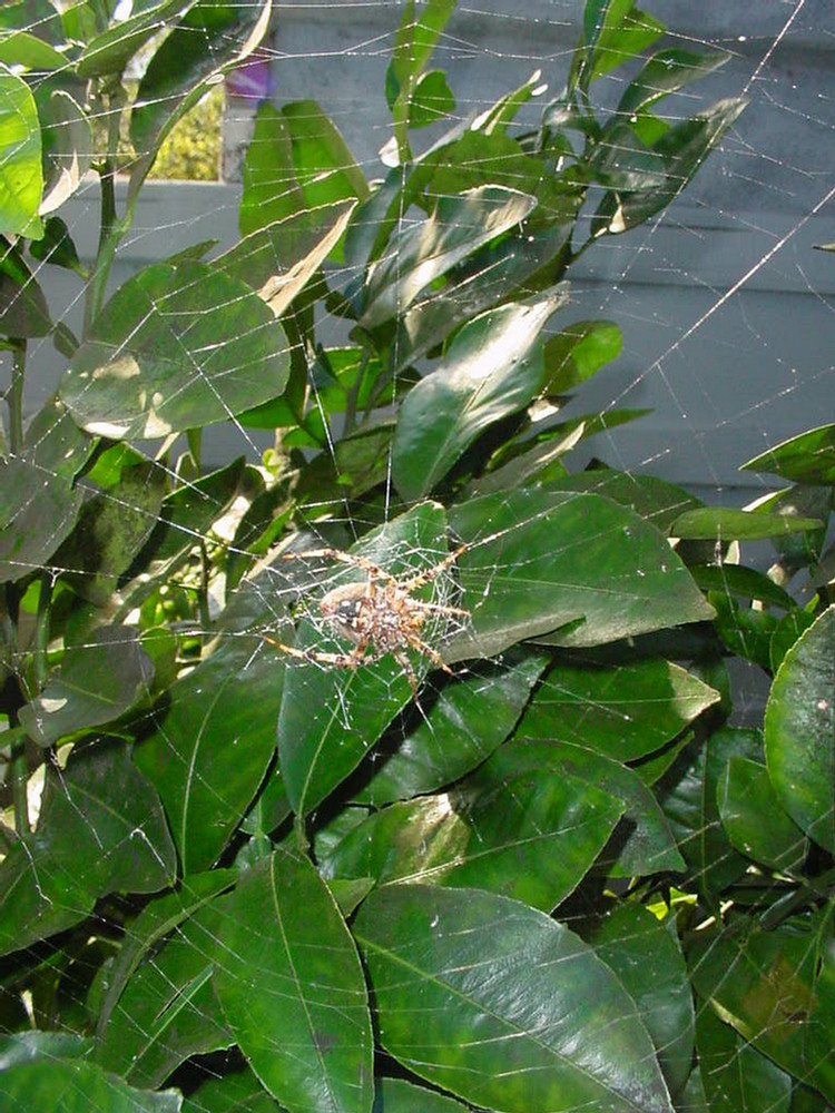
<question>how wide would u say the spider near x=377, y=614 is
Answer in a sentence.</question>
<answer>The spider near x=377, y=614 measures 3.4 cm across.</answer>
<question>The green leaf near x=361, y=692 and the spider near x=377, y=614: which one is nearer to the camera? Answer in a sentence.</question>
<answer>Between the spider near x=377, y=614 and the green leaf near x=361, y=692, the nearer to the camera turns out to be the green leaf.</answer>
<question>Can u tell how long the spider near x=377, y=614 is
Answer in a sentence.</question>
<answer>The longest visible dimension of the spider near x=377, y=614 is 5.0 cm.</answer>
